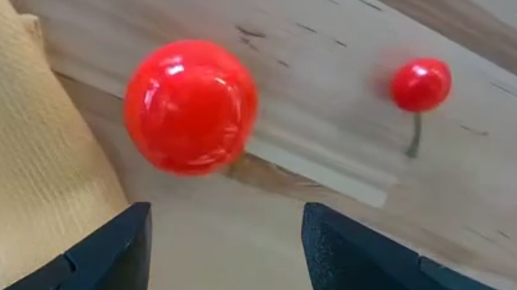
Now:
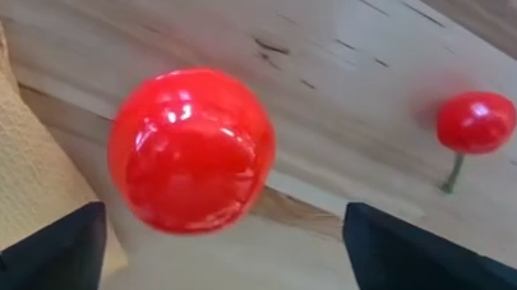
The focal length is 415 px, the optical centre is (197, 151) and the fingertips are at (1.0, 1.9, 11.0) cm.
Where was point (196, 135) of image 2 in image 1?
[195, 83]
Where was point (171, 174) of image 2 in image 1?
[175, 119]
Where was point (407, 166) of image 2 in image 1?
[374, 134]
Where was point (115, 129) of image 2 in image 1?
[128, 94]
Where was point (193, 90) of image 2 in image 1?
[190, 53]
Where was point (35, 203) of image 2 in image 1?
[60, 162]
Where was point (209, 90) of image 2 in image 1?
[203, 53]
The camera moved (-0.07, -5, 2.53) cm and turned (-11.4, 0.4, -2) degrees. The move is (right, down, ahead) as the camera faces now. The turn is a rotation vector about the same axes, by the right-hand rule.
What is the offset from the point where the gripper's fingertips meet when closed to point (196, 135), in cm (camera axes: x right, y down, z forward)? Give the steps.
In image 1: (195, 83)
Lens distortion: small
Corrected for the turn = (195, 83) rotated by (11.4, -0.4, 2) degrees = (196, -6)
Parallax in y = -6 - 135 = -141 px
Pixels from centre = -6 - 151 = -157 px
Depth = (focal length * move down - pixels from centre * move ahead) / parallax = (415 * (-5) - (-157) * 2.53) / (-141) = (-2075 - (-397.21)) / (-141) = -1677.79 / (-141) = 11.9 cm
Right of the camera = (x - centre x) * depth / focal length = (196 - 197) * 11.9 / 415 = 0.0 cm
Down from the camera = (y - centre y) * depth / focal length = (135 - 151) * 11.9 / 415 = -0.5 cm
From the fingertips = (right, down, depth) - fingertips = (0.0, -0.5, 11.9) - (1.0, 1.9, 11.0) = (-1.0, -2.4, 0.9) cm
Would closing now pinch that exact spot? no
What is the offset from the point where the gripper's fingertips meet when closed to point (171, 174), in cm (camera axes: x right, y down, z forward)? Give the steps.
In image 1: (175, 119)
Lens distortion: small
Corrected for the turn = (175, 119) rotated by (11.4, -0.4, 2) degrees = (174, 33)
Parallax in y = 33 - 174 = -141 px
Pixels from centre = 33 - 151 = -118 px
Depth = (focal length * move down - pixels from centre * move ahead) / parallax = (415 * (-5) - (-118) * 2.53) / (-141) = (-2075 - (-298.54)) / (-141) = -1776.46 / (-141) = 12.6 cm
Right of the camera = (x - centre x) * depth / focal length = (171 - 197) * 12.6 / 415 = -0.8 cm
Down from the camera = (y - centre y) * depth / focal length = (174 - 151) * 12.6 / 415 = 0.7 cm
From the fingertips = (right, down, depth) - fingertips = (-0.8, 0.7, 12.6) - (1.0, 1.9, 11.0) = (-1.8, -1.2, 1.6) cm
Would closing now pinch that exact spot? no
